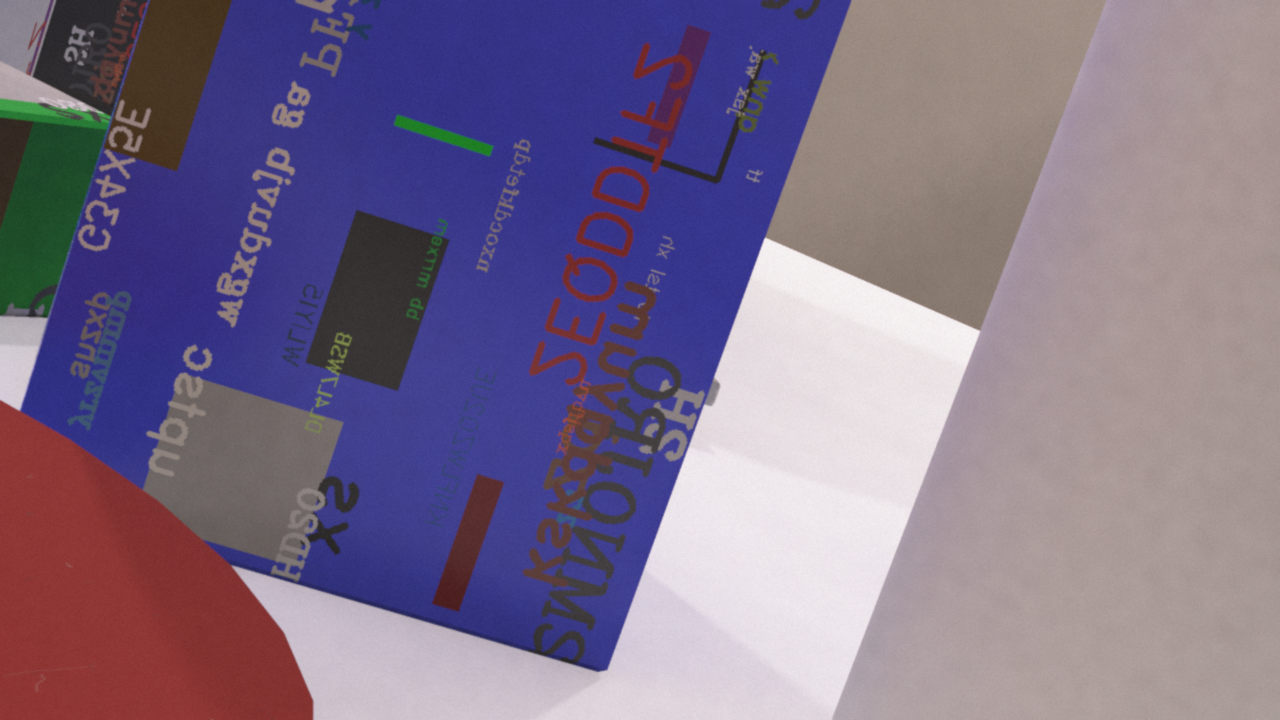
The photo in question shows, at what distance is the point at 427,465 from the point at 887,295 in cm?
36.6

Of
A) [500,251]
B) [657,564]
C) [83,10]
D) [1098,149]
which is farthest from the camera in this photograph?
[83,10]

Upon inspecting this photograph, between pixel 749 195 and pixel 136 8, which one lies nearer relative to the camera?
pixel 749 195

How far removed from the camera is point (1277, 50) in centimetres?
25.7

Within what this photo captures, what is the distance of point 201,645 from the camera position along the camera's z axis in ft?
0.857

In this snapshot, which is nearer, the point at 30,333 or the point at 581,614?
the point at 581,614

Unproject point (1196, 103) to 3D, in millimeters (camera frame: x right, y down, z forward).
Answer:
(50, -23, 263)

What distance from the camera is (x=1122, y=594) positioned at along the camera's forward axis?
10.34 inches

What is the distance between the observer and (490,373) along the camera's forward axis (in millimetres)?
328

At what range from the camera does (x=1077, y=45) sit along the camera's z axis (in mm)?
3289

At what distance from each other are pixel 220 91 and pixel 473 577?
0.062 meters

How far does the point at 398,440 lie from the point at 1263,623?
110mm

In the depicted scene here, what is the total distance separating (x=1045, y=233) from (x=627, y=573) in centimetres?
7.7

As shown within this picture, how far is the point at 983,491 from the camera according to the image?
10.96 inches

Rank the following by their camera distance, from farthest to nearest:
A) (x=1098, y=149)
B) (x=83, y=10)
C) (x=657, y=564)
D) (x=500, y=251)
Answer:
(x=83, y=10)
(x=657, y=564)
(x=500, y=251)
(x=1098, y=149)

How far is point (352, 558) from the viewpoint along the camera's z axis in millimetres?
332

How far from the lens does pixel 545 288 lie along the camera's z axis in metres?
0.327

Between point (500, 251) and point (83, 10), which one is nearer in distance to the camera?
point (500, 251)

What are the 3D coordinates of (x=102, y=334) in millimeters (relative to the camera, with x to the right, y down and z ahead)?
(-59, -3, 322)

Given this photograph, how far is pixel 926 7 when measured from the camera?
3.366 m

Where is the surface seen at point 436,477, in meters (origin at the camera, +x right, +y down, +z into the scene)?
(-0.023, 0.013, 0.330)

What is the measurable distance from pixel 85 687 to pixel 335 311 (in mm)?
83

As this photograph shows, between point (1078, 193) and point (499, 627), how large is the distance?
0.311ft
